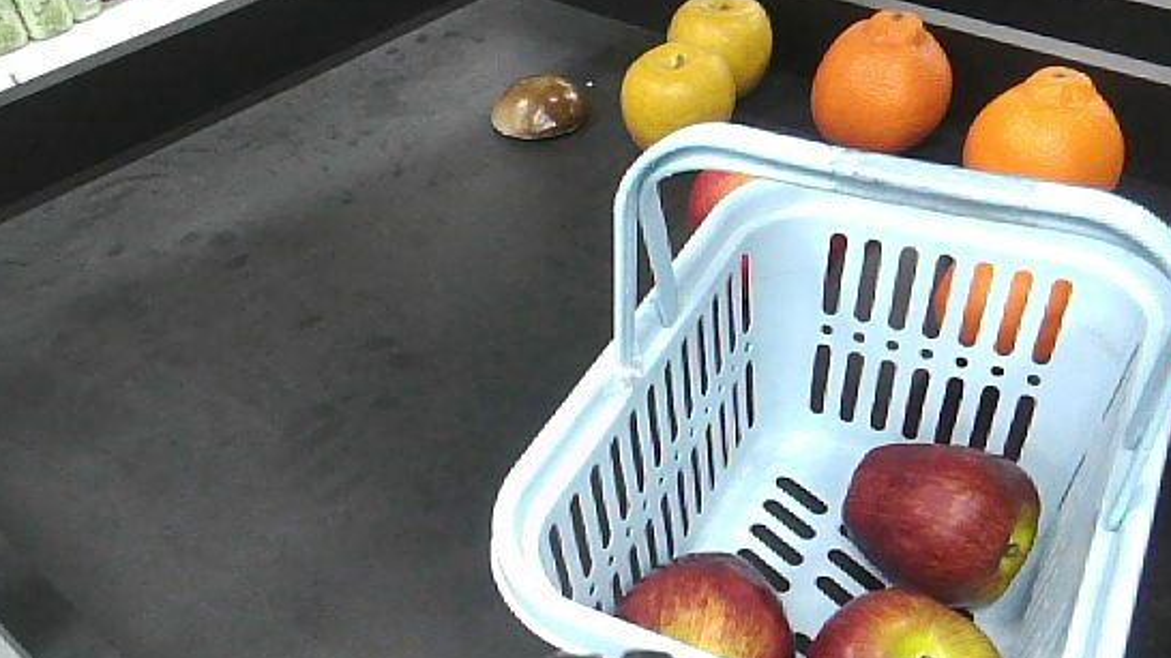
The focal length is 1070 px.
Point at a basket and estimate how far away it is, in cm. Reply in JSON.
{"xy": [567, 446], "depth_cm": 38.5}
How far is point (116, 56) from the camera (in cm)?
81.8
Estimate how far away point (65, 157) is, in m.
0.816
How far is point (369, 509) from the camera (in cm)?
56.4
